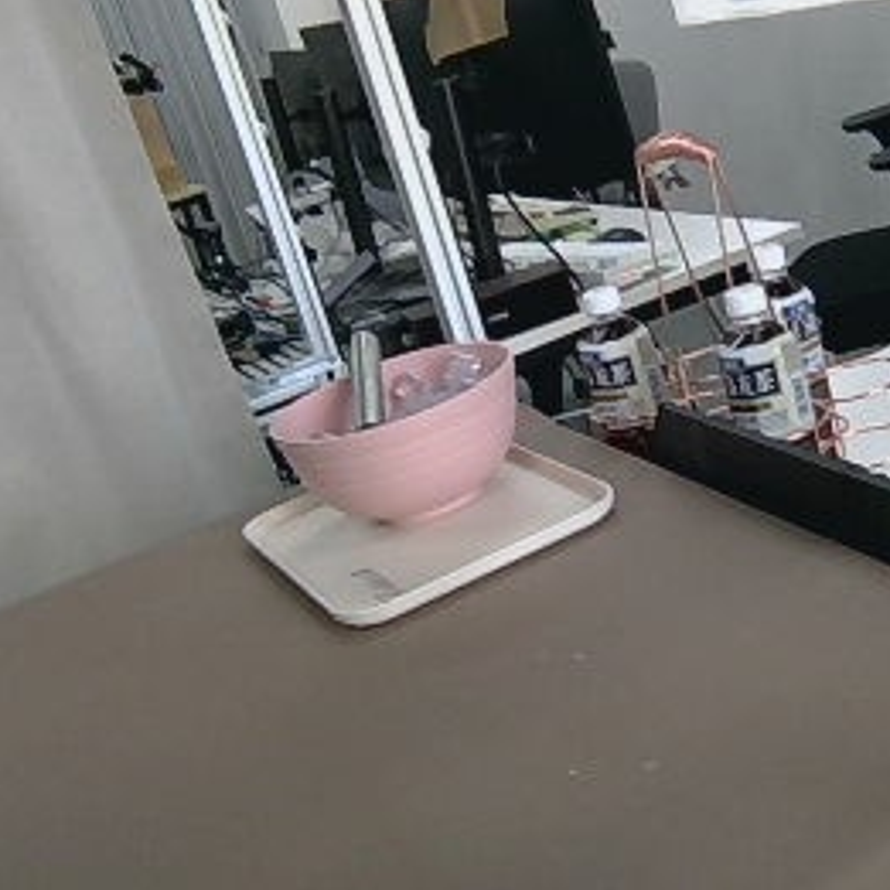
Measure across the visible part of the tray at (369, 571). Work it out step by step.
Real size: about 26.1 cm
Edge pixels: (284, 572), (613, 498)
Apparent size = sqrt((613 - 284)^2 + (572 - 498)^2) = 337 px
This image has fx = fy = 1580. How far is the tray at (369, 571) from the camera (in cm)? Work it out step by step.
Distance from the camera = focal length * real size / apparent size = 1580 * 26.1 / 337 = 122.4 cm
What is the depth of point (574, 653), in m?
0.93
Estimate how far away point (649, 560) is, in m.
1.03
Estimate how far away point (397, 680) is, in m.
0.96
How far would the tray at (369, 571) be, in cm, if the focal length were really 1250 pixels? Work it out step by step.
Distance from the camera = focal length * real size / apparent size = 1250 * 26.1 / 337 = 96.8 cm
